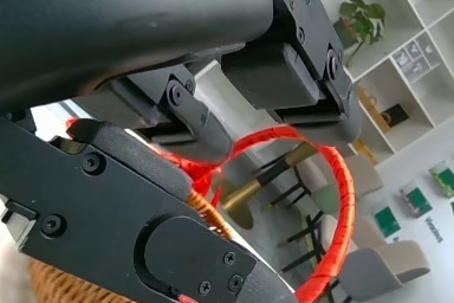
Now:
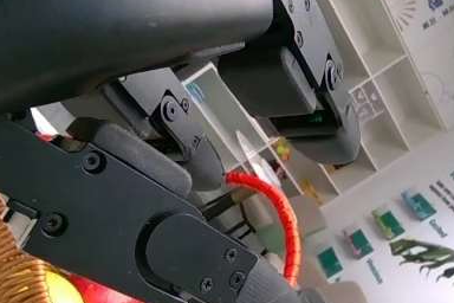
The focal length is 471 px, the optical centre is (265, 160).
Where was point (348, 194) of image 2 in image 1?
[404, 152]
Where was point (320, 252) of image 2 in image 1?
[377, 212]
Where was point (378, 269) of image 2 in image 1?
[438, 227]
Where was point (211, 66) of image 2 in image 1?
hidden
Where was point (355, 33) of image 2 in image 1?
out of view
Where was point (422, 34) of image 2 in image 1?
out of view
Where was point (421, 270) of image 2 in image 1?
out of view
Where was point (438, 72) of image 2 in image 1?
out of view
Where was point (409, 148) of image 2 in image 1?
out of view
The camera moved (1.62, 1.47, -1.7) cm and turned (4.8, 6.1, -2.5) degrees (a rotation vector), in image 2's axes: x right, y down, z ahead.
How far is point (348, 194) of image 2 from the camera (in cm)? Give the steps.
In image 1: (404, 152)
Lens distortion: small
Corrected for the turn = (404, 152) rotated by (-4.8, -6.1, 2.5) degrees = (351, 196)
Disparity in x = 351 - 348 = 3 px, too small to triangulate
Depth ≈ 400.5 cm
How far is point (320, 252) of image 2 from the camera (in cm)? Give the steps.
In image 1: (377, 212)
Lens distortion: small
Corrected for the turn = (377, 212) rotated by (-4.8, -6.1, 2.5) degrees = (323, 255)
Disparity in x = 323 - 320 = 3 px, too small to triangulate
Depth ≈ 368.9 cm
